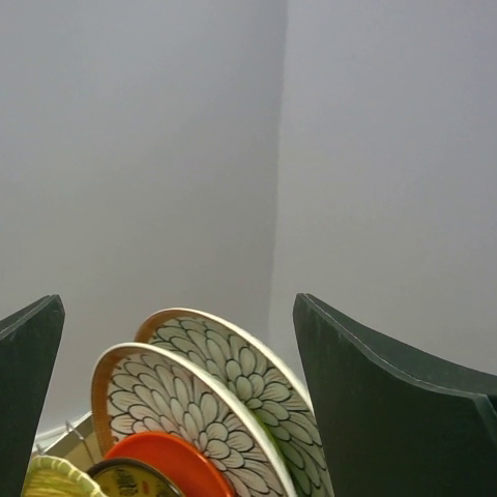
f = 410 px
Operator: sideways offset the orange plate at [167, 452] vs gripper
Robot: left by 1.3 centimetres
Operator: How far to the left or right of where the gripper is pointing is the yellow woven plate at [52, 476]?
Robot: left by 8.6 centimetres
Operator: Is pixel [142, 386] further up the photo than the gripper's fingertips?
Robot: no
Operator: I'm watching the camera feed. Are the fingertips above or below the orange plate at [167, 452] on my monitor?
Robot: above
